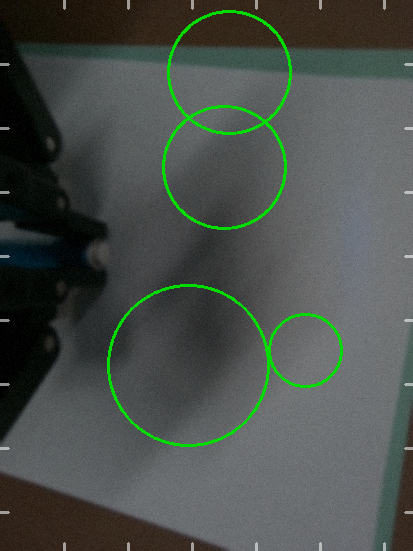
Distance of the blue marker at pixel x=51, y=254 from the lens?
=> Looks like 14.7 cm.
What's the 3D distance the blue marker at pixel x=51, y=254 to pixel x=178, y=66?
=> Approximately 10.9 cm.
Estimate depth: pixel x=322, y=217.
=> It's about 14.3 cm away.
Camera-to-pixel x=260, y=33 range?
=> I'd estimate 15.5 cm.
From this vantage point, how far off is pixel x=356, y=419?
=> Looks like 13.5 cm.
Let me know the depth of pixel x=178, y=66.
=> Roughly 16.1 cm from the viewpoint.
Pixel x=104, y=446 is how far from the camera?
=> It's roughly 15.4 cm from the lens.
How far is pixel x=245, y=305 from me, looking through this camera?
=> I'd estimate 14.7 cm.
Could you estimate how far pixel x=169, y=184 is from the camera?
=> It's about 15.7 cm away.
